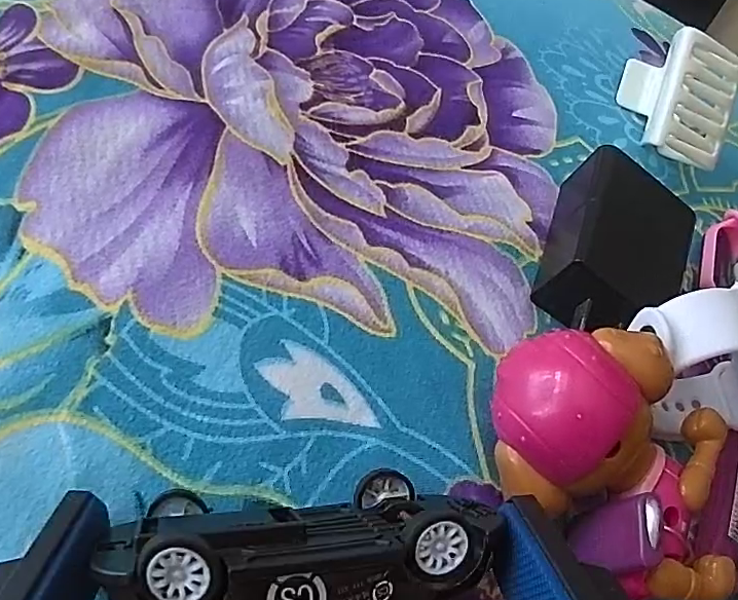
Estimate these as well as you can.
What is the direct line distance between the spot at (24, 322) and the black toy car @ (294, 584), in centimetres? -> 8.8
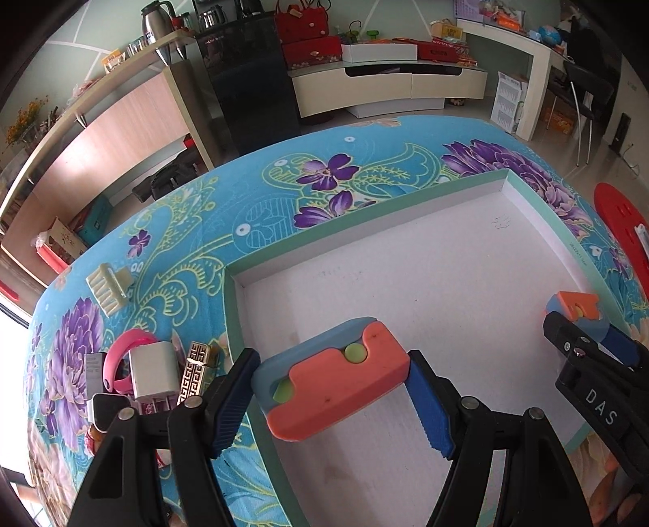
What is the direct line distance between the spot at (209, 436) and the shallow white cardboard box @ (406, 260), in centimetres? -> 17.4
